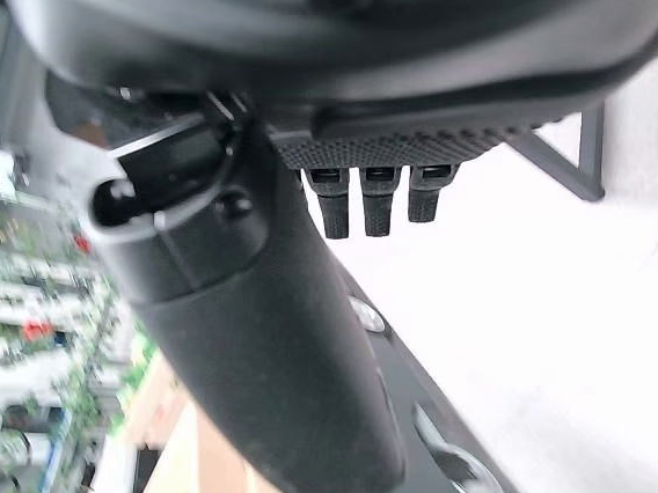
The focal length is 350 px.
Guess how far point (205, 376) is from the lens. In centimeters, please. 6.4 centimeters
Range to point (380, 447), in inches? 3.3 inches
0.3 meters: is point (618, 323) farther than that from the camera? yes
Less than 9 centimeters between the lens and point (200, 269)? yes
